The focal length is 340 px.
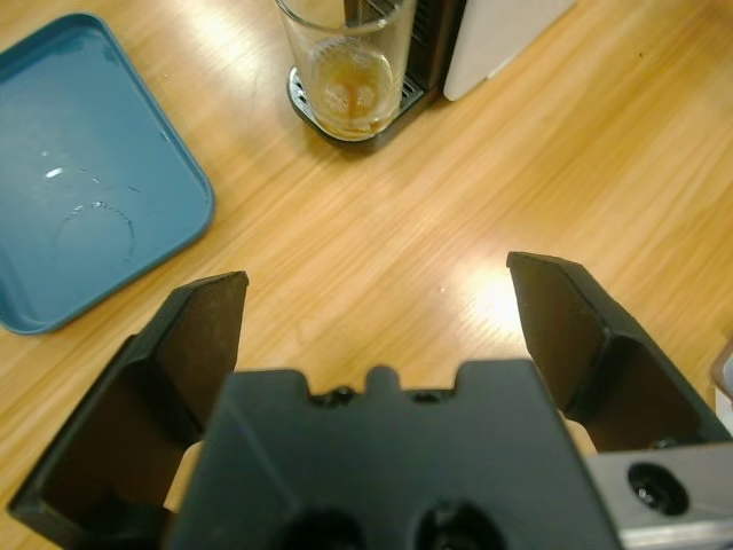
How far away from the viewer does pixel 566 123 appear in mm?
270

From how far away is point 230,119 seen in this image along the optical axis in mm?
265

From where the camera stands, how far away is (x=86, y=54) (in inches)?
10.65

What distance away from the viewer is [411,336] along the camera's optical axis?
23.8 cm

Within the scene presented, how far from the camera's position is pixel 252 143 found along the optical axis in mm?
261

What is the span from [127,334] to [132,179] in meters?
0.116

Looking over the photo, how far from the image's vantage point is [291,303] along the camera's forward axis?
240 millimetres

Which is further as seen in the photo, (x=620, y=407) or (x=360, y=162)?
(x=360, y=162)

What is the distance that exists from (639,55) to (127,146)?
0.426 metres

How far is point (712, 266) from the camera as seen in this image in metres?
0.251

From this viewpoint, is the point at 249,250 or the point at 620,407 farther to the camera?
the point at 249,250

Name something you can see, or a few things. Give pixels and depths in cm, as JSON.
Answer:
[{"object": "coffee", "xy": [353, 91], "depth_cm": 19.4}]

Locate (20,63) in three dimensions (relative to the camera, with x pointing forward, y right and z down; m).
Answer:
(0.266, -0.297, -0.196)

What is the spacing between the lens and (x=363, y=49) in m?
0.169

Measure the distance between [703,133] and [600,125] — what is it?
9.0 centimetres

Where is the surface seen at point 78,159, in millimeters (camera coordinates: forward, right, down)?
(255, -225, -104)

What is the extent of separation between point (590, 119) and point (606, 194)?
0.212 feet
